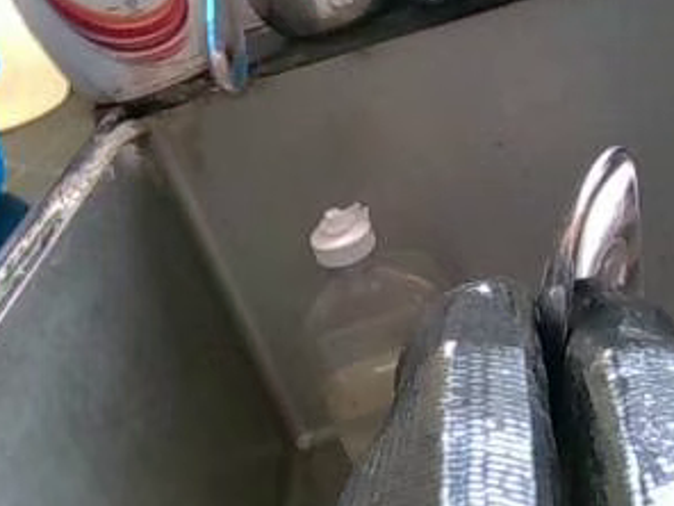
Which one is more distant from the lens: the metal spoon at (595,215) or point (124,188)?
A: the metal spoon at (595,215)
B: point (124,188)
B
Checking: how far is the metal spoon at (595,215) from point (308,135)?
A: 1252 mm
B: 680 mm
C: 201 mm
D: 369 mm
D
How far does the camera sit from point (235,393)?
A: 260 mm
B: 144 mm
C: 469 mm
C
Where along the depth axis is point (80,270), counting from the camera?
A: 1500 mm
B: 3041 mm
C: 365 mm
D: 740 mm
C
